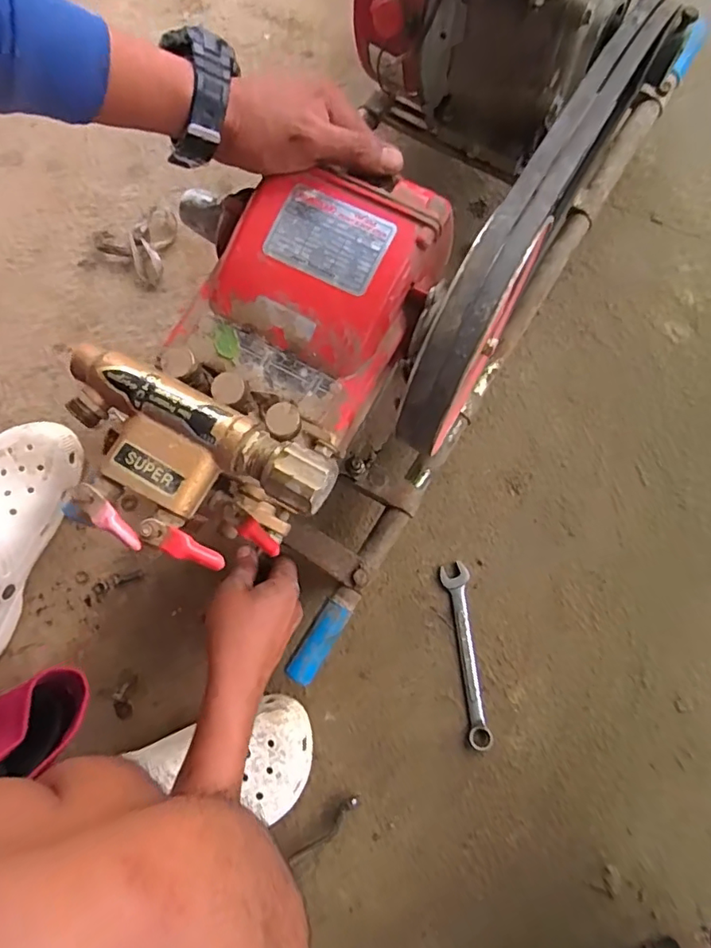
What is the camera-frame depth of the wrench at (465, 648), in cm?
54.1
